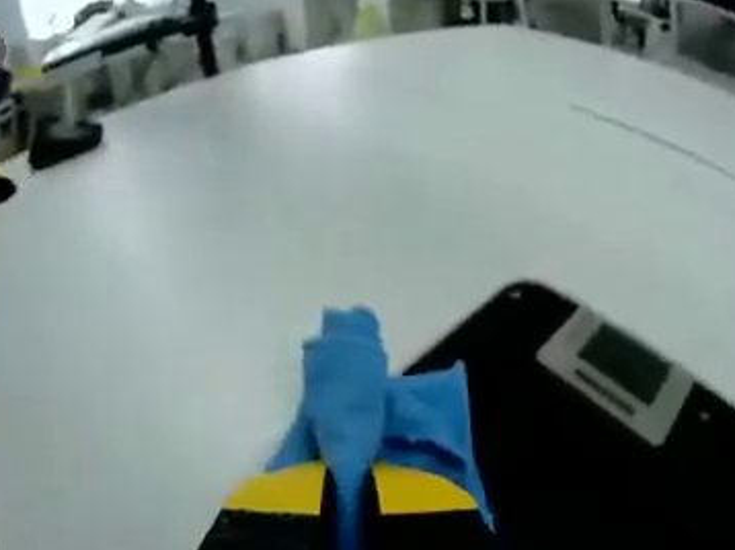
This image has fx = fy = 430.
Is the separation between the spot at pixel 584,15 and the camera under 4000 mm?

yep

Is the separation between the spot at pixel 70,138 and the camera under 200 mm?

nope

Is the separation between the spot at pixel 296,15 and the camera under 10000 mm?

yep

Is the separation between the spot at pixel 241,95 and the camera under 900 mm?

yep

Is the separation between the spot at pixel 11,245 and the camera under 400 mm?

yep

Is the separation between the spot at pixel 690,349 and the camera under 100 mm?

nope

